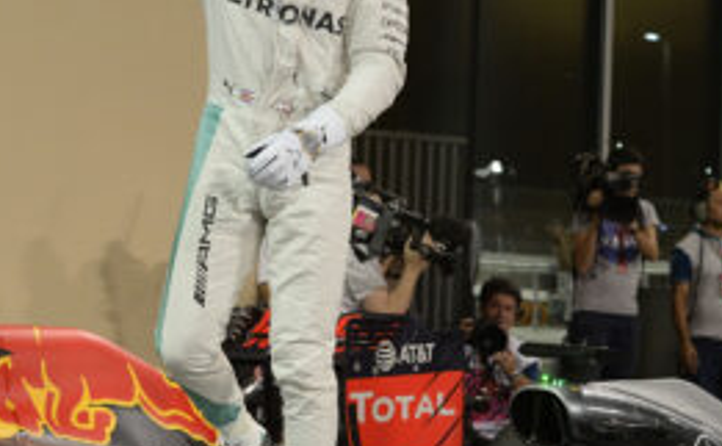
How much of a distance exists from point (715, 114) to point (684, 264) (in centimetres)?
333

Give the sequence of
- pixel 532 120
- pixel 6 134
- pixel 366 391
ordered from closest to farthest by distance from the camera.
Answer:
1. pixel 366 391
2. pixel 6 134
3. pixel 532 120

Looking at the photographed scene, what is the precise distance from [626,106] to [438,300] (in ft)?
7.67

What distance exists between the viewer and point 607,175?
1152 centimetres

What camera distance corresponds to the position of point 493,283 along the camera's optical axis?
426 inches

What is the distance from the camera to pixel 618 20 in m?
14.2

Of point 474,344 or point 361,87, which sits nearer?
point 361,87

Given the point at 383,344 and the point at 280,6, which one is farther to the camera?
the point at 383,344

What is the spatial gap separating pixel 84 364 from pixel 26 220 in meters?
3.97

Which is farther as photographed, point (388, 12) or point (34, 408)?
point (34, 408)

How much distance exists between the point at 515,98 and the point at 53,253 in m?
3.68

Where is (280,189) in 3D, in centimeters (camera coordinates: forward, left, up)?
(514, 19, 8)

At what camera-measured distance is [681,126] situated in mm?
14580

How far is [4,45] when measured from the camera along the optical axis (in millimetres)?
10816

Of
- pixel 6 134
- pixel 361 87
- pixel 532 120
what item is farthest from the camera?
pixel 532 120

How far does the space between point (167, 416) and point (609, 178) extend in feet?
16.1

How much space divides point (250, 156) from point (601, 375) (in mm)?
6604

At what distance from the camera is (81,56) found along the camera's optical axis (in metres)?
11.2

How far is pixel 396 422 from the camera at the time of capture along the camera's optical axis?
8678 millimetres

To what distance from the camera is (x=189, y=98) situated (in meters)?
11.7

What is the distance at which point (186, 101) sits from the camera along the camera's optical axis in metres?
11.7

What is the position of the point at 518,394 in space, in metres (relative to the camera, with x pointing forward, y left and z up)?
(5.88, -0.42, -0.46)

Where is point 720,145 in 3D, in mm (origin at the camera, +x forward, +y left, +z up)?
(14865, -2439, 525)
